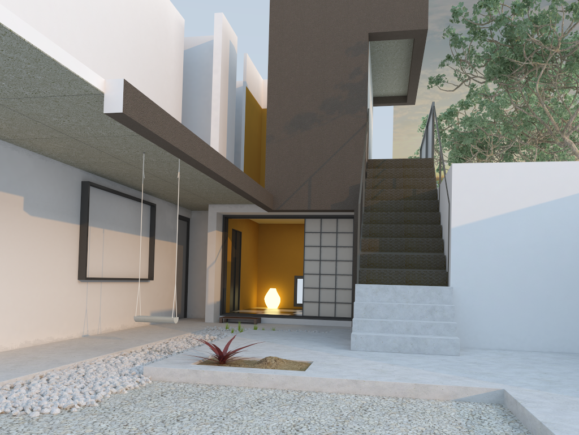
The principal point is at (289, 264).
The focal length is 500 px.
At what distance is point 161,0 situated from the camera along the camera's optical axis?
8.68 metres

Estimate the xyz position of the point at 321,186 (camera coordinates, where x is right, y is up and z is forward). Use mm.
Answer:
(550, 1353, 8596)

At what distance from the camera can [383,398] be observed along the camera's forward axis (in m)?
3.77

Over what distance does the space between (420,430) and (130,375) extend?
2.50 meters

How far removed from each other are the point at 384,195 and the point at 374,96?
494 cm

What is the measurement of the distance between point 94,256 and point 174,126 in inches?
115

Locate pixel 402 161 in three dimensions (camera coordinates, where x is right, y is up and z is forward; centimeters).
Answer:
(194, 177, 861)

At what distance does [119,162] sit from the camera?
19.8 ft

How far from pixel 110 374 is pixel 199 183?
3.65m

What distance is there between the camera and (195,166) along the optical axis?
550 cm

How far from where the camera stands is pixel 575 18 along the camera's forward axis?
665cm

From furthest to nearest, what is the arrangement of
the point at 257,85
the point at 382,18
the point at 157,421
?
the point at 257,85 > the point at 382,18 > the point at 157,421

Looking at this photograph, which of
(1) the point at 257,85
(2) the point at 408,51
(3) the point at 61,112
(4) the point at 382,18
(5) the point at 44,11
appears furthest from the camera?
(1) the point at 257,85

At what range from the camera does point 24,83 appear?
11.8 feet

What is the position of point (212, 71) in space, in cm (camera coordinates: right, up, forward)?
(-144, 362, 937)

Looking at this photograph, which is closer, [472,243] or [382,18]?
[472,243]

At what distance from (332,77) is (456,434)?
7.09 metres

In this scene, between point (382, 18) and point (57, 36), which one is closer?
point (57, 36)

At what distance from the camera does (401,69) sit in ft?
34.0

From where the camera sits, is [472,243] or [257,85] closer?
[472,243]

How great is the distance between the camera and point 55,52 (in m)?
3.21

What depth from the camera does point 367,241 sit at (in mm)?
6981

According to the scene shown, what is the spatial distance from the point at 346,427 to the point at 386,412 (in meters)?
0.48
